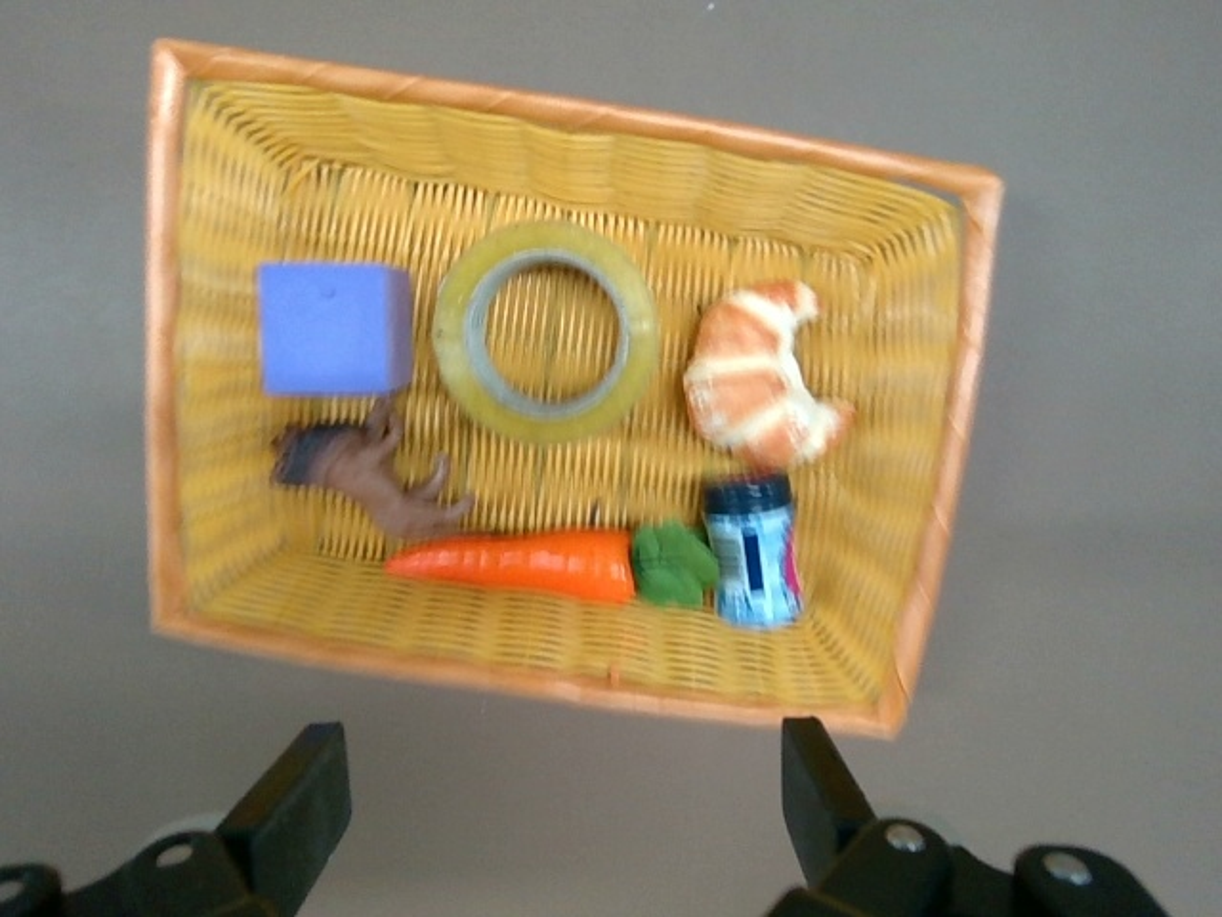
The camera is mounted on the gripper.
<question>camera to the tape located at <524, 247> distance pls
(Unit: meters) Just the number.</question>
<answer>0.364</answer>
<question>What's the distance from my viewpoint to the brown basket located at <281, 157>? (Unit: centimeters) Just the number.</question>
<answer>38.5</answer>
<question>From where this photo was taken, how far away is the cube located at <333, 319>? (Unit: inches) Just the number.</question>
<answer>13.9</answer>
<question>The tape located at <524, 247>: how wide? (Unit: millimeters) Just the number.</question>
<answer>114</answer>
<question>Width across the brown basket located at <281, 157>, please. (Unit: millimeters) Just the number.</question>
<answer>400</answer>
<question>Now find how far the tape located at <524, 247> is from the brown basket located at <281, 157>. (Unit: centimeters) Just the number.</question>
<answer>14.3</answer>
